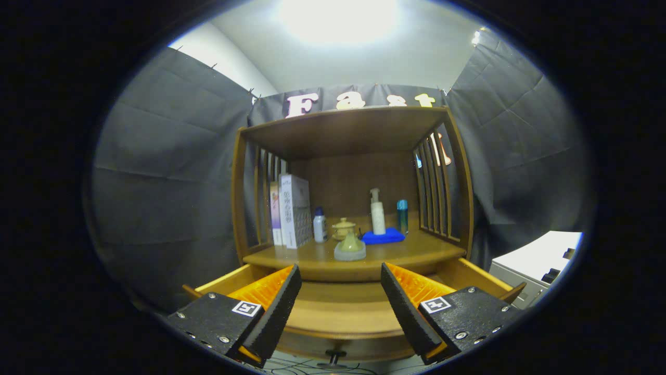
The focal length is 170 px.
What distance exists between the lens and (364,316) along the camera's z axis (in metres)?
0.245

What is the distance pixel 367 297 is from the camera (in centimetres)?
32.0

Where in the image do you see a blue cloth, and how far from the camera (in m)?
(383, 237), 0.476 m

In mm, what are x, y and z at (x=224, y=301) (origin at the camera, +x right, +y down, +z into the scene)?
(-64, 69, 60)

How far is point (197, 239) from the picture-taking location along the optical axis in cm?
64.7

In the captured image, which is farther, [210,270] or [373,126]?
[210,270]

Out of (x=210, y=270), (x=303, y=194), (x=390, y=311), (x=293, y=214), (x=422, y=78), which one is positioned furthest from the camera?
(x=422, y=78)

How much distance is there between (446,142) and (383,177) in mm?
760

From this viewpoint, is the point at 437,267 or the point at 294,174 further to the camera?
the point at 294,174

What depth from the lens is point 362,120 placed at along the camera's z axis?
0.377m

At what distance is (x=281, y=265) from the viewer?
1.115 ft

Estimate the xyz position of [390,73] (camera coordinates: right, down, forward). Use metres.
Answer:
(0.819, -2.149, 1.899)

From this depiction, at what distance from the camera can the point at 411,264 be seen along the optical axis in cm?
29.5

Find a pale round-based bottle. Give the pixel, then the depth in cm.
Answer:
(349, 247), 36.5 cm

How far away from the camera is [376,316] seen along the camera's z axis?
240mm

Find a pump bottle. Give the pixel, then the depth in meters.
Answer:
[377,211], 0.560 meters

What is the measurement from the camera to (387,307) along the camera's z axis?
10.43 inches

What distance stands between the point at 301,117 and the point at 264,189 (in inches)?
10.95

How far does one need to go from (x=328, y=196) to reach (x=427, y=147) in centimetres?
42.7

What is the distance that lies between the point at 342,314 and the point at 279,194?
0.434 metres
